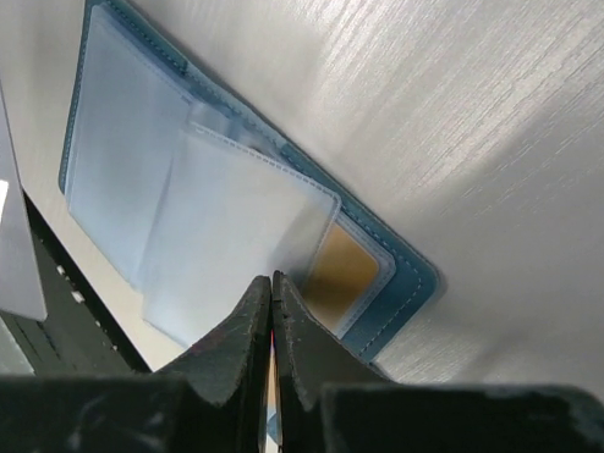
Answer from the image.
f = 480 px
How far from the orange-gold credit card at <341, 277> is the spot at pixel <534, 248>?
Around 50 millimeters
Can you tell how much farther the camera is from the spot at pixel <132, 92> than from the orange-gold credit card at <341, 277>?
Around 28 millimeters
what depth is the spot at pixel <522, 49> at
Around 96 millimeters
